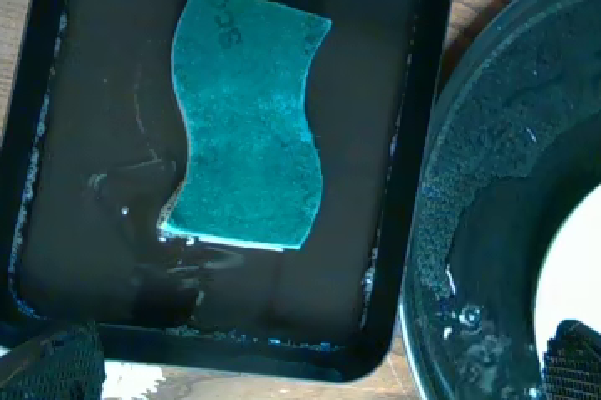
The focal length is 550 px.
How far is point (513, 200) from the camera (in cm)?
31.6
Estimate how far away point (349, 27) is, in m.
0.295
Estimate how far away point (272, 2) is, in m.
0.258
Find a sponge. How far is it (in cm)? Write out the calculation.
Position in the image: (246, 119)
Edges: (181, 115), (308, 122)
Size in the image = sqrt((308 - 181)^2 + (122 - 115)^2) = 127 px
Physical size: about 6.2 cm
Distance from the camera = focal length * physical size / size in the image = 550 * 6.2 / 127 = 26.9 cm
